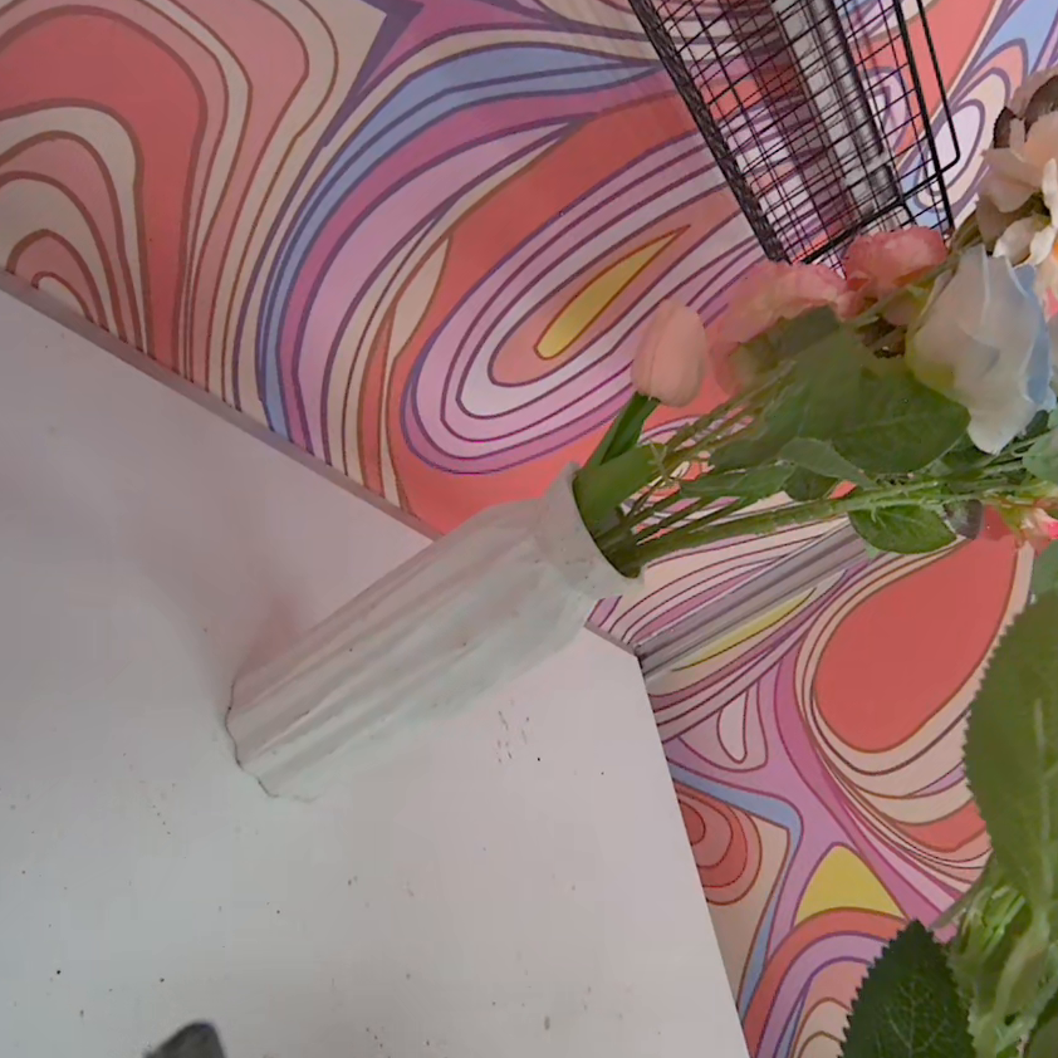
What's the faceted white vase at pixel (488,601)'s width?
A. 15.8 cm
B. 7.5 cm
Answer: B
